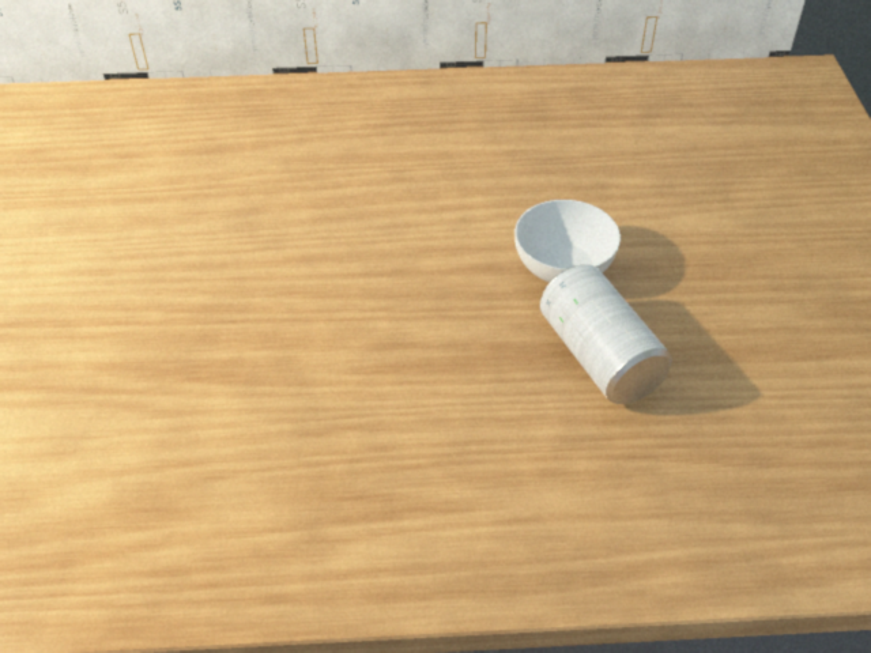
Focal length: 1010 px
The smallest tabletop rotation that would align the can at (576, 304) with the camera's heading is 25 degrees.
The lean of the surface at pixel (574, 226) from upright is 33 degrees.
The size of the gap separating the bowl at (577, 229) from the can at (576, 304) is 0.5 centimeters.
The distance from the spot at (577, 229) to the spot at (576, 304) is 15.1 centimeters.
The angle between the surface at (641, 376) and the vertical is 0 degrees.
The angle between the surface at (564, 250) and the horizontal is 1 degree.
